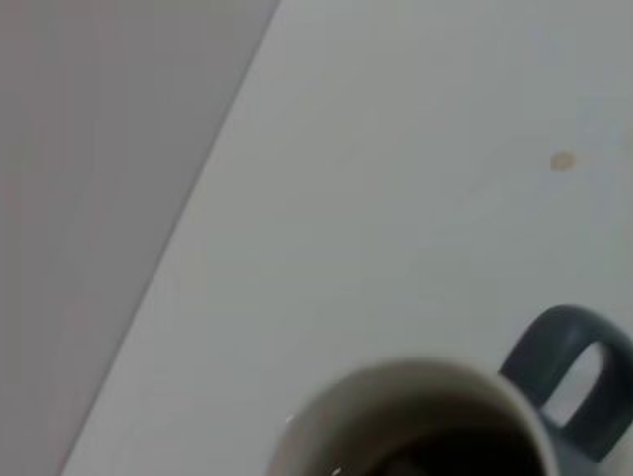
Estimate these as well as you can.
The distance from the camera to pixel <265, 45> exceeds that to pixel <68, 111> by 112 millimeters.
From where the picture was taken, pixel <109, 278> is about 423 millimeters away.
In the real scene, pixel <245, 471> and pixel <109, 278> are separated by 106 millimeters, point to point.
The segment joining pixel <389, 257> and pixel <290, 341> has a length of 51 millimeters.
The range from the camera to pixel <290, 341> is 395 millimeters.
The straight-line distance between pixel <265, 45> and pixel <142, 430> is 206 millimeters.
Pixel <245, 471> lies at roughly 373 millimeters from the camera.
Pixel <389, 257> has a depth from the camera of 398 millimeters.
